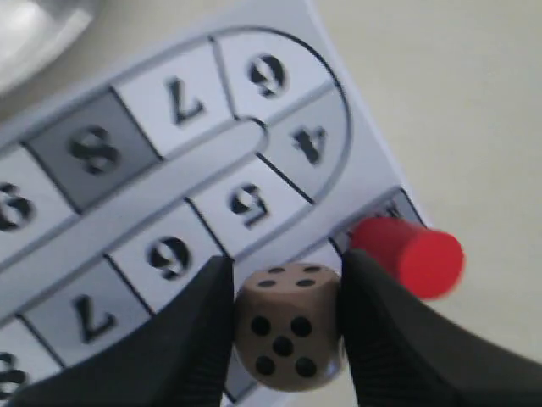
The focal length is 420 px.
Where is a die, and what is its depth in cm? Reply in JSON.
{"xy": [289, 341], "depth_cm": 11.2}
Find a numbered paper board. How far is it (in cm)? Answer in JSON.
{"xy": [234, 144], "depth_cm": 22.1}
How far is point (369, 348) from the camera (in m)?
0.090
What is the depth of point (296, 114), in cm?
22.8
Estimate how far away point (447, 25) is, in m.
0.246
